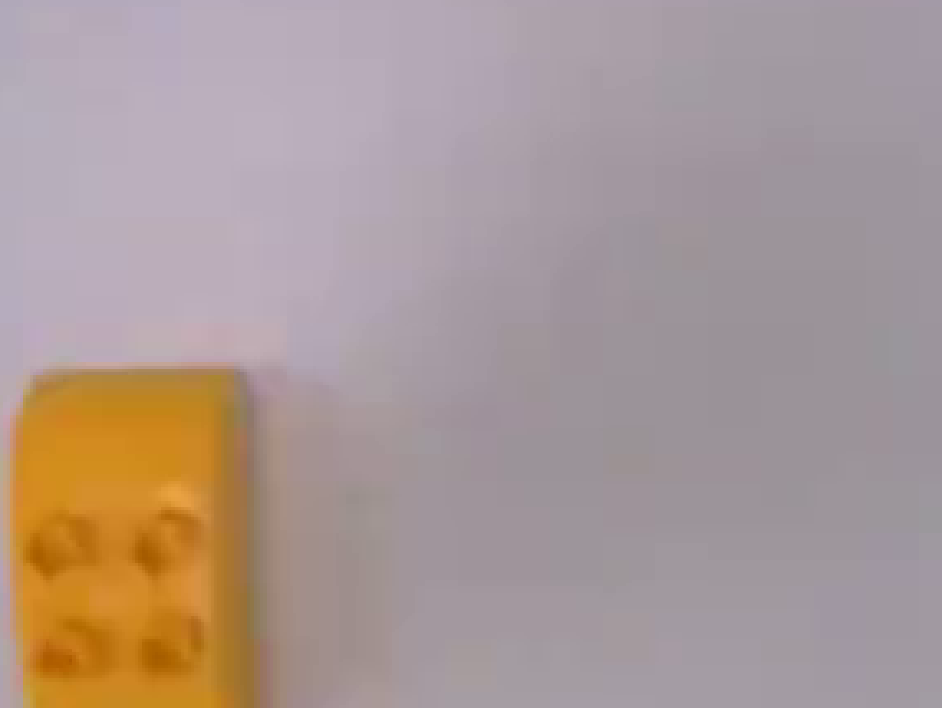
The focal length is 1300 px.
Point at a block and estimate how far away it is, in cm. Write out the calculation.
Pixel: (126, 505)
Edge pixels: (15, 564), (245, 556)
Apparent size = sqrt((245 - 15)^2 + (564 - 556)^2) = 230 px
Physical size: about 3.3 cm
Distance from the camera = focal length * physical size / apparent size = 1300 * 3.3 / 230 = 18.7 cm
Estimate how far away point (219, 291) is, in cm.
20.2
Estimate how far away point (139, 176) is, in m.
0.201
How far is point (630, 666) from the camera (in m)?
0.207
